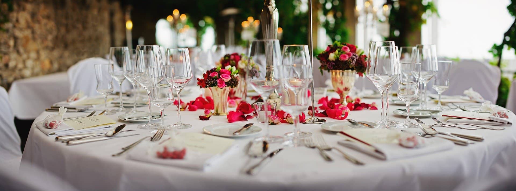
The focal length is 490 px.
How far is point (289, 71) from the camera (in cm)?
112.3
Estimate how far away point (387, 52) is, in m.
1.30
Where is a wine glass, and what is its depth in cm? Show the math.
Pixel: (264, 73)
Edges: (262, 39), (269, 142)
Apparent size = sqrt((269 - 262)^2 + (142 - 39)^2) = 103 px
True size ≈ 24.5 cm
Distance from the camera = focal length * true size / apparent size = 490 * 24.5 / 103 = 116.6 cm
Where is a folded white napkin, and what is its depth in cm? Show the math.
Pixel: (400, 149)
Edges: (339, 143), (452, 146)
Apparent size = sqrt((452 - 339)^2 + (146 - 143)^2) = 113 px
True size ≈ 23.9 cm
Distance from the camera = focal length * true size / apparent size = 490 * 23.9 / 113 = 103.6 cm
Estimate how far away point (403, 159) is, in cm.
100.9
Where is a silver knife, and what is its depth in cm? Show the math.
Pixel: (94, 139)
Edges: (66, 143), (139, 134)
Apparent size = sqrt((139 - 66)^2 + (143 - 134)^2) = 74 px
True size ≈ 17.2 cm
Distance from the camera = focal length * true size / apparent size = 490 * 17.2 / 74 = 113.9 cm
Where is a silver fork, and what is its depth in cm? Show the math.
Pixel: (468, 124)
Edges: (432, 119), (504, 128)
Apparent size = sqrt((504 - 432)^2 + (128 - 119)^2) = 73 px
True size ≈ 19.8 cm
Distance from the camera = focal length * true size / apparent size = 490 * 19.8 / 73 = 132.9 cm
